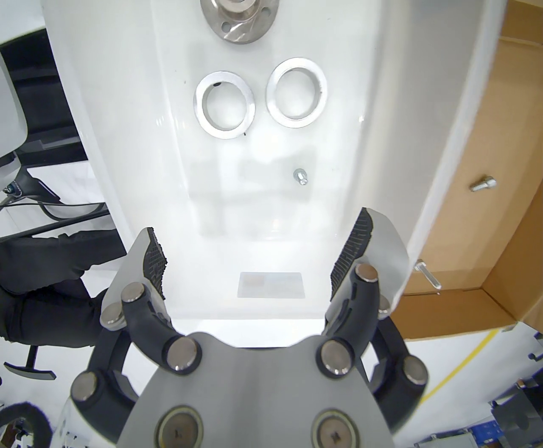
**Question:** Which has the larger depth value, the surface at (x=54, y=217) or the small bolt located at (x=299, y=175)? Answer in JSON.
**Answer:** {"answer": "surface at (x=54, y=217)"}

**Question:** Which has the larger depth value, the surface at (x=443, y=273) or the surface at (x=201, y=96)? Answer in JSON.
**Answer:** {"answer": "surface at (x=443, y=273)"}

**Question:** Which has the larger depth value, the surface at (x=396, y=198) or the surface at (x=75, y=319)? Answer in JSON.
**Answer:** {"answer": "surface at (x=75, y=319)"}

**Question:** Which has the larger depth value, the surface at (x=144, y=80) or the surface at (x=429, y=136)? Answer in JSON.
**Answer:** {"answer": "surface at (x=144, y=80)"}

**Question:** Q: distance between the surface at (x=54, y=217) and the small bolt located at (x=299, y=175)? Give it in centimetres. Answer in JSON.
**Answer:** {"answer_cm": 138.2}

